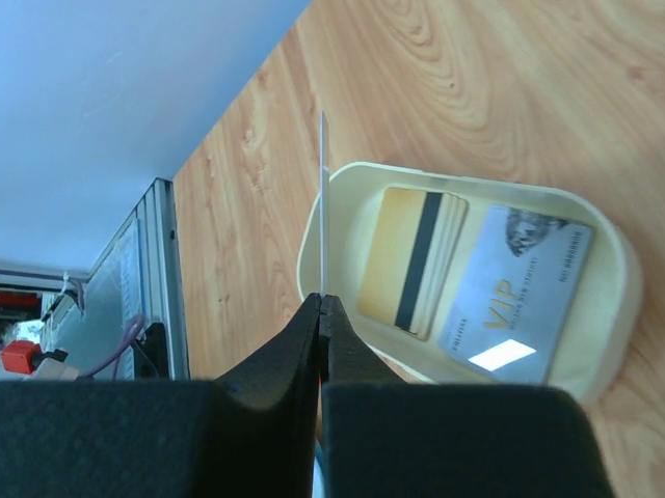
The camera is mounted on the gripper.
What's the z-distance of the spot at pixel [585, 347] from the camera (cm)? A rough figure will do.
20
Looking from the camera, how much further away is the spot at pixel [138, 376] than the spot at pixel [394, 193] (cm)? A rough figure will do.
22
I want the one farther from the camera, the spot at pixel [399, 178] or the spot at pixel [174, 297].
spot at pixel [174, 297]
Any idea how far the spot at pixel [138, 376] is from the spot at pixel [394, 193] (cm)? A rough figure will do.
39
